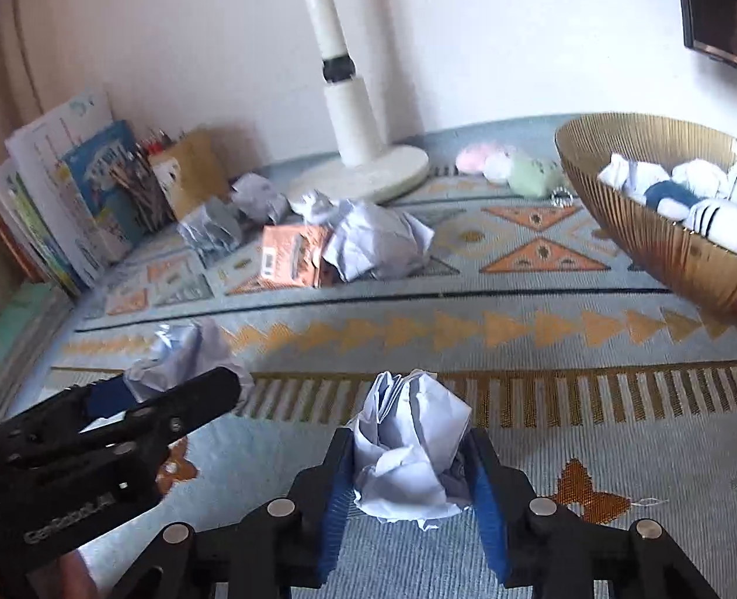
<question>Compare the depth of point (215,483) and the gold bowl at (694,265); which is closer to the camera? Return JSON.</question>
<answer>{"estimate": "gold bowl at (694,265)"}</answer>
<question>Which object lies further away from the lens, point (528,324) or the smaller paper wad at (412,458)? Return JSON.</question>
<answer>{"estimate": "point (528,324)"}</answer>
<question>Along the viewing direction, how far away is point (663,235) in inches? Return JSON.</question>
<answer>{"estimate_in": 4.4}</answer>
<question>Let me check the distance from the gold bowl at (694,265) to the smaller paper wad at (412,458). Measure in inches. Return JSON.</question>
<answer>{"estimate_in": 5.5}</answer>
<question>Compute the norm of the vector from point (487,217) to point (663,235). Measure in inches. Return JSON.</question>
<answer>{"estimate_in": 6.3}</answer>
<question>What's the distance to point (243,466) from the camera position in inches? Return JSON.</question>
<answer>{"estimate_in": 6.0}</answer>
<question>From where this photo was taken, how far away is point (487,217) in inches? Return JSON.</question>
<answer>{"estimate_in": 10.4}</answer>
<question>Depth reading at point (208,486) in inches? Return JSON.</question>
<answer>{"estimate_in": 5.9}</answer>
